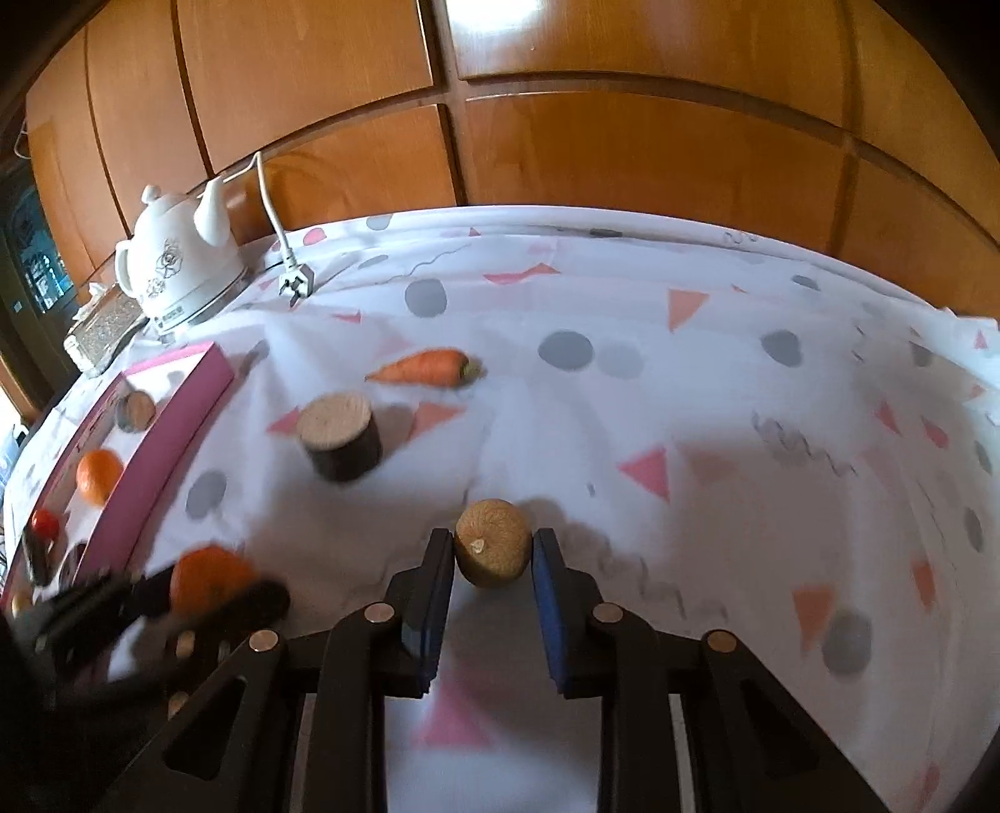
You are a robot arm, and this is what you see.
A list sorted from nearest to farthest from the camera puts the carrot seen at column 442, row 365 before the orange seen at column 210, row 574. Is that order wrong or correct?
Answer:
wrong
If this photo were rotated 90 degrees counterclockwise, would the orange seen at column 210, row 574 end up above or below the tan round fruit seen at column 491, row 531?
Answer:
below
Suppose a light puff of air blows the orange seen at column 210, row 574 slightly toward the camera's left. Do the orange seen at column 210, row 574 and the carrot seen at column 442, row 365 end up further apart or closer together?
Answer:
further apart
For a time-of-flight sensor at the lens, would the carrot seen at column 442, row 365 or the orange seen at column 210, row 574 return its echo earlier? Answer the orange seen at column 210, row 574 or the carrot seen at column 442, row 365.
Answer:
the orange
